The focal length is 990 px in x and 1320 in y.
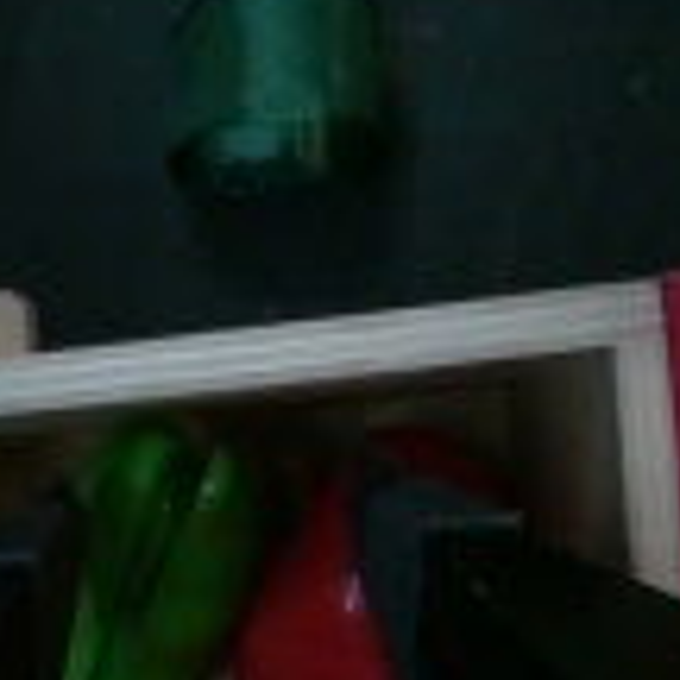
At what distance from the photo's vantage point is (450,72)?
21.5cm

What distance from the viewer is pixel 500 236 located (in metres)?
0.213

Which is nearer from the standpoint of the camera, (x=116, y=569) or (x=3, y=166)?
(x=116, y=569)

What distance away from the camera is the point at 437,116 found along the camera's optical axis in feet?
0.704

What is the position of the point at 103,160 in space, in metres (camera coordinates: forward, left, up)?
(0.220, 0.054, 0.031)

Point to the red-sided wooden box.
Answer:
(236, 362)

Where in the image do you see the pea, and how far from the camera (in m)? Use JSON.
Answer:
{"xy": [147, 639], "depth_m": 0.156}

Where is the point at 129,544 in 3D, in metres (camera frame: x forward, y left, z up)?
(0.154, 0.033, -0.024)

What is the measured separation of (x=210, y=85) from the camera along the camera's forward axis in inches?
7.26

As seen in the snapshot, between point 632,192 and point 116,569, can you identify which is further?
point 632,192

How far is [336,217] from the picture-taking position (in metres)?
0.216

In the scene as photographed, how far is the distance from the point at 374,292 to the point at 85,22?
0.081 meters

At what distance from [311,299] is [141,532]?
0.073 metres

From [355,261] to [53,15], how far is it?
8.2cm

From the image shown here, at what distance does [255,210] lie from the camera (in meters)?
0.217

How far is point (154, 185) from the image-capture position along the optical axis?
0.219 m

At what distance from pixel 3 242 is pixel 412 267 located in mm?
93

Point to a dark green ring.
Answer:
(273, 85)

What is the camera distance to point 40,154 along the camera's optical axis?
0.726 feet
